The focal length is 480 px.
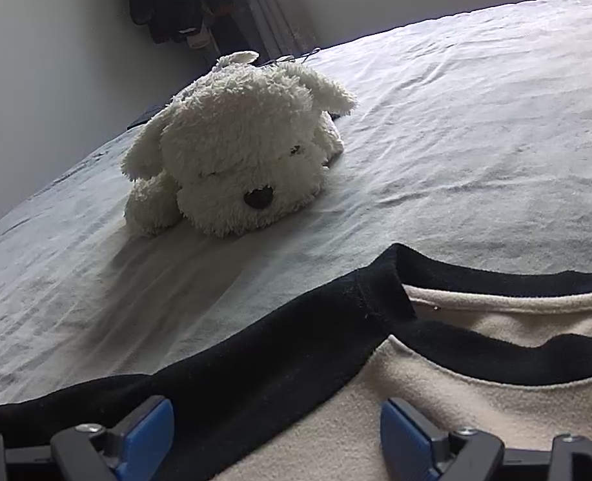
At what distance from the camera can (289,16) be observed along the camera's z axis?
7.219ft

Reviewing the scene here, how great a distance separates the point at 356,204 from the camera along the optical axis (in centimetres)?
32.1

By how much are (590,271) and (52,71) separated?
6.984ft

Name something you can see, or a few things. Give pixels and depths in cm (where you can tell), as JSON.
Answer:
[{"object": "grey bed", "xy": [530, 134], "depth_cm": 31.3}, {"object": "white plush dog", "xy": [237, 147], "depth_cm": 32.5}, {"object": "beige sweatshirt", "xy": [560, 425]}]

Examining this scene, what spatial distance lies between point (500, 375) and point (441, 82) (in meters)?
0.454

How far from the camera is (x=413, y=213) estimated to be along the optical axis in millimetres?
276

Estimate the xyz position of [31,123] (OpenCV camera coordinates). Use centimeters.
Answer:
(-106.0, -50.1, 170.8)

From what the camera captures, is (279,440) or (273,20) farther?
(273,20)

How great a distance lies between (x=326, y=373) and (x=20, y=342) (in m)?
0.282

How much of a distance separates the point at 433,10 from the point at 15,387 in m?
2.268

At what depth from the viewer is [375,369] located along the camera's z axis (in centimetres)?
17.1

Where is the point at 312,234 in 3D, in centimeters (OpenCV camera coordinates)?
(1.0, -0.4, 30.7)

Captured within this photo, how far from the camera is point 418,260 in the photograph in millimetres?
209

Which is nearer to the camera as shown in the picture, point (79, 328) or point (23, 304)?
point (79, 328)

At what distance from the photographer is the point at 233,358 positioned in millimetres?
195

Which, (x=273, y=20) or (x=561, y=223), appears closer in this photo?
(x=561, y=223)

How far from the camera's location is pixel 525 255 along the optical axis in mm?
204

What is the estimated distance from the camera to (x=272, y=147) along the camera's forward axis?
1.075ft
